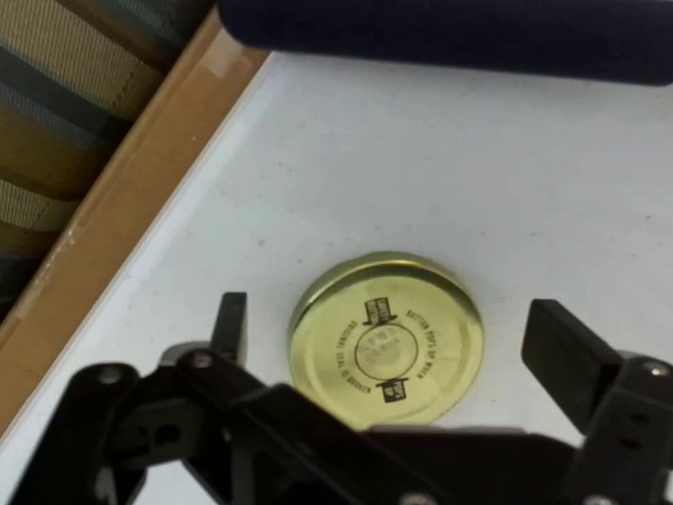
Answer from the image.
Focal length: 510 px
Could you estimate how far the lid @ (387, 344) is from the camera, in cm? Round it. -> 17 centimeters
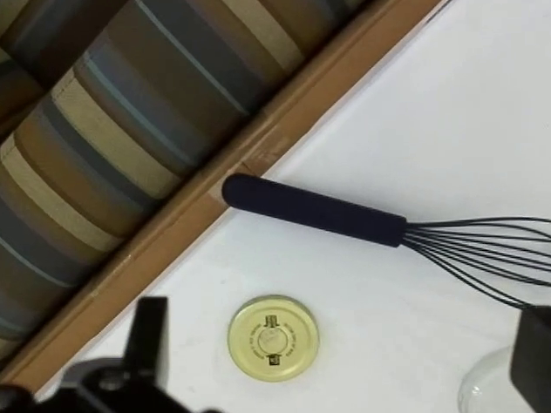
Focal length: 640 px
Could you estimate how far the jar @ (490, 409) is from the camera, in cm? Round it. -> 47 centimeters
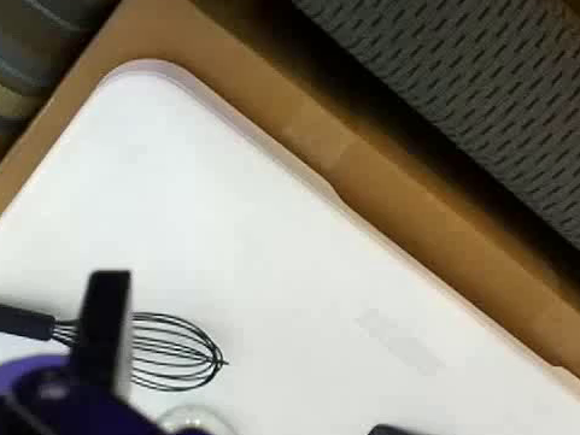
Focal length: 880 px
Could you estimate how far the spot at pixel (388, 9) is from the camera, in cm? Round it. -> 65 centimeters
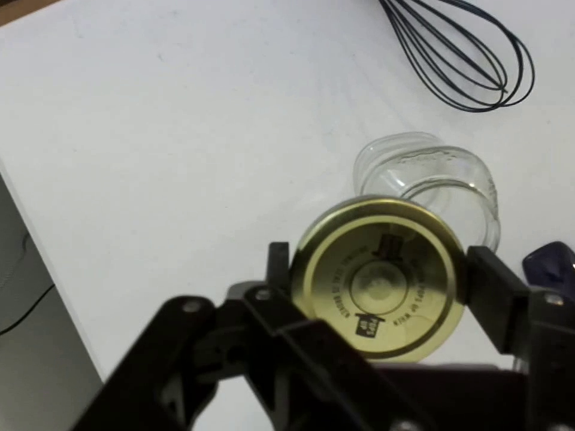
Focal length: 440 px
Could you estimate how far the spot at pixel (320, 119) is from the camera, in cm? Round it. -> 39 centimeters
